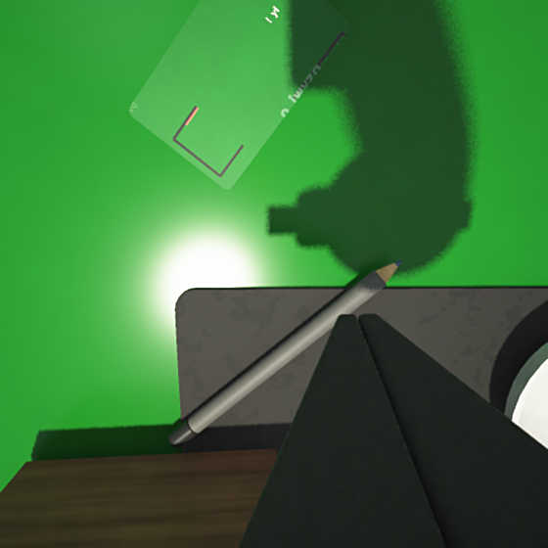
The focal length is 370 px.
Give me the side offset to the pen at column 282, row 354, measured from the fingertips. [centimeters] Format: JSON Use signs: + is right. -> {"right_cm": -1.9}
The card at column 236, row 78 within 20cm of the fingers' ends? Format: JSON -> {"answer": true}
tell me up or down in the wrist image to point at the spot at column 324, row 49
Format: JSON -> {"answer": "up"}
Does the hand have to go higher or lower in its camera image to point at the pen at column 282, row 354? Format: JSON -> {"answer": "down"}
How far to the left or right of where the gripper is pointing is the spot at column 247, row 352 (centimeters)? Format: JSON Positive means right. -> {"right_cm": -3.6}
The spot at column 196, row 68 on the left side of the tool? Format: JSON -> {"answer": true}
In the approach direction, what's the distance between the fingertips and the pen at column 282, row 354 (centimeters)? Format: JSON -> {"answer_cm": 5.0}
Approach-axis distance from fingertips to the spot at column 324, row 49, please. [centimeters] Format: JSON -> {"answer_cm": 9.3}
